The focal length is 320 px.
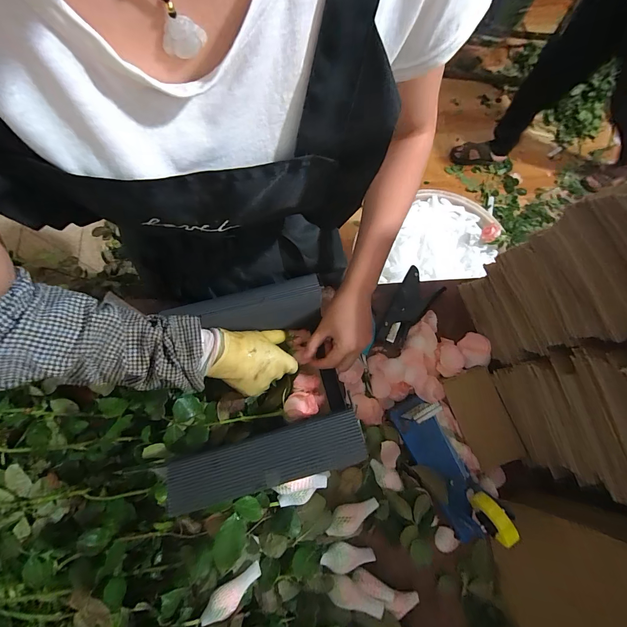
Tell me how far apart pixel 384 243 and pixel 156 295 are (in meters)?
0.333

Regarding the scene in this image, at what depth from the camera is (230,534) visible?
0.378 m

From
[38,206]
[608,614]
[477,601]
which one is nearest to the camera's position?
[38,206]

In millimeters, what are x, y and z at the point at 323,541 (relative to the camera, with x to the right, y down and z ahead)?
(15, 329, 455)

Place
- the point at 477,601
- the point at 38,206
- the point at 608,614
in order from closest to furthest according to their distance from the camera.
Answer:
the point at 38,206 → the point at 608,614 → the point at 477,601

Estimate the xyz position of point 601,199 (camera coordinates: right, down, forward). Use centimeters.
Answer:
(28.3, -11.2, 31.0)

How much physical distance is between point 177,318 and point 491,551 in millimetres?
556

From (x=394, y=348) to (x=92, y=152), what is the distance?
480mm

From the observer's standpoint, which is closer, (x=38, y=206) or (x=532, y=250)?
(x=38, y=206)

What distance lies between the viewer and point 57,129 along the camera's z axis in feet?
0.592

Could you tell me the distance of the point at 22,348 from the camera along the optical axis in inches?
11.27

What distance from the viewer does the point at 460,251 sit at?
3.733 ft

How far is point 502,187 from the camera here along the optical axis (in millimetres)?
1625

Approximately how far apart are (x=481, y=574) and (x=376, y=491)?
0.177 metres

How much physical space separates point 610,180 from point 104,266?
251.0 centimetres

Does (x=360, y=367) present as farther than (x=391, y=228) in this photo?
Yes

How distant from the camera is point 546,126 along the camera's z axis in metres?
1.722

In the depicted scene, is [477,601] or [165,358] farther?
[477,601]

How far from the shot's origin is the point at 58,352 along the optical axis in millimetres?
303

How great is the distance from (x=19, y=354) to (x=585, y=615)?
650mm

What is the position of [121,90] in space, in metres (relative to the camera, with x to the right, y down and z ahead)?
(-0.110, -0.128, 0.181)

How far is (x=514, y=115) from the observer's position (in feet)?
5.344

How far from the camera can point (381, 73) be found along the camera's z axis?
0.204 metres
